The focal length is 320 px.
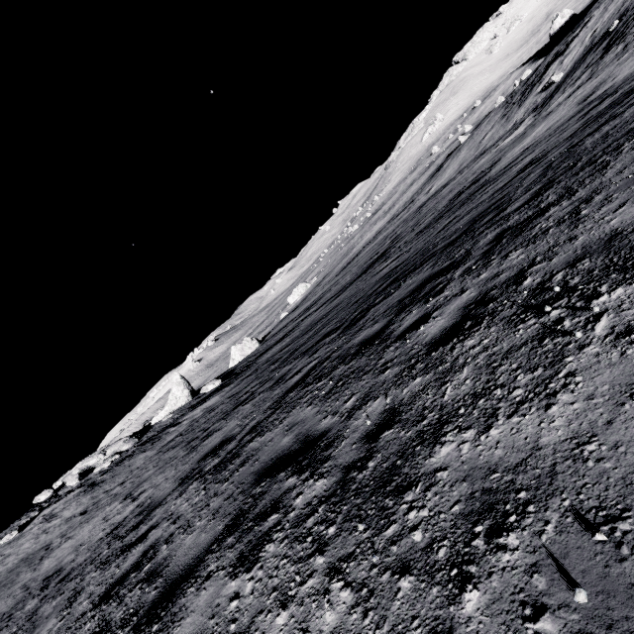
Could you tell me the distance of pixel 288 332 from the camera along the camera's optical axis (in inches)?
928

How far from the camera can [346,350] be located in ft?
20.4

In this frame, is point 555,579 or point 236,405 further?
point 236,405

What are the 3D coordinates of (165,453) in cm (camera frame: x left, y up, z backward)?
(563, -507, -1180)

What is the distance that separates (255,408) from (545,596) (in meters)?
7.19

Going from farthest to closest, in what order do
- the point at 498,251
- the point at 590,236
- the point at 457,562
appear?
the point at 498,251 > the point at 590,236 > the point at 457,562

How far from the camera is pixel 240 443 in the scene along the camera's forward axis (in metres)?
6.05

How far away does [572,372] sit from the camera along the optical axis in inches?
73.9

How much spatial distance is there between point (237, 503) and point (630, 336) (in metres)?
3.97

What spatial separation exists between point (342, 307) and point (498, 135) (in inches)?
1158

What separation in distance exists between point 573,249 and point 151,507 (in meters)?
8.64

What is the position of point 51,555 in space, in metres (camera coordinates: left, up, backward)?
(8.19, -7.33, -9.76)

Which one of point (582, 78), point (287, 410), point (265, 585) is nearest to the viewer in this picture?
point (265, 585)

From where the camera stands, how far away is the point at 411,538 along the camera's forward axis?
1.72 metres

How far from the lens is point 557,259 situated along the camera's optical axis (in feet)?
10.4

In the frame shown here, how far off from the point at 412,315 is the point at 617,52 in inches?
925

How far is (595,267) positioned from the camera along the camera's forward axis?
2.58 metres

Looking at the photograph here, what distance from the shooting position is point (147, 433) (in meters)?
19.3

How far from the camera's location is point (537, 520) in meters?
1.36

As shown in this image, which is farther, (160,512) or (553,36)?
(553,36)

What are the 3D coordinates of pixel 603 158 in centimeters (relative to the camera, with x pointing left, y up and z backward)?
(-431, 238, -477)

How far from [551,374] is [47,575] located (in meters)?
12.4
